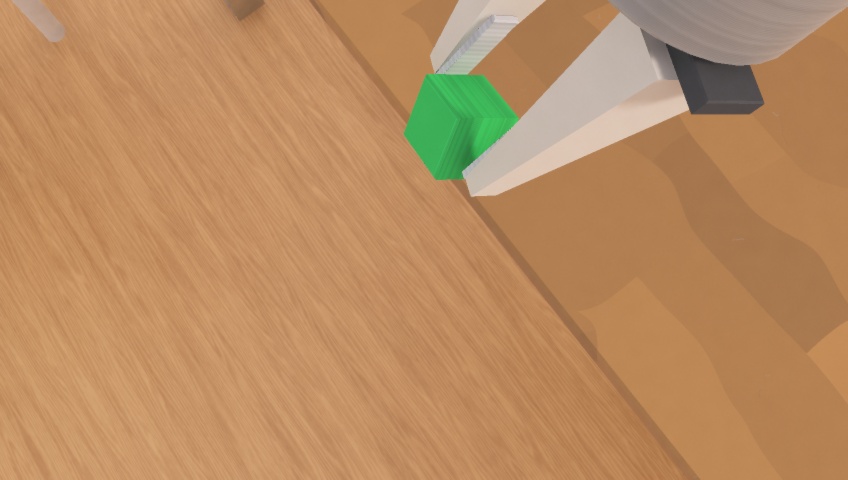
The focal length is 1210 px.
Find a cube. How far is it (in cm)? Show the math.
Pixel: (456, 122)
Edge pixels: (418, 154), (487, 81)
Span in the image = √((487 - 418)² + (154 - 81)²) = 100 px
Actual span ≈ 3.1 cm
Distance from the camera = focal length × actual span / span in the image = 1210 × 3.1 / 100 = 37.5 cm
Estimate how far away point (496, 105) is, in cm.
35.5
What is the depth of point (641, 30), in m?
0.272
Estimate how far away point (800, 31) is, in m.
0.260
